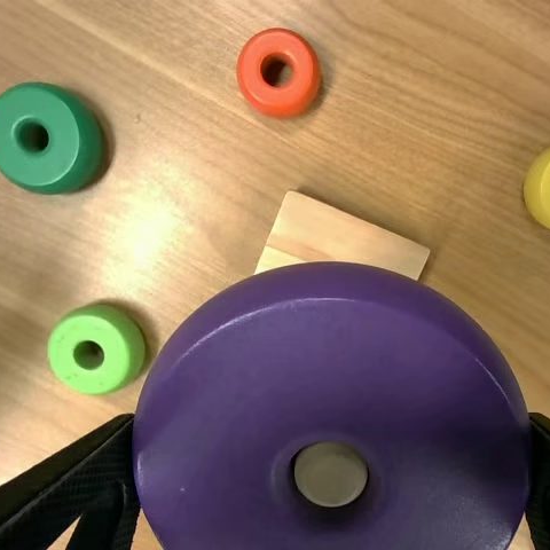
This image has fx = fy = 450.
Question: is the peg located at <332, 474> thinner than 1 in across
Reply YES or NO.
Answer: YES.

Question: How far is the peg located at <332, 474> from where the picture was taken, in inches? Reply in plain English.
Answer: The peg located at <332, 474> sits about 3.1 in away.

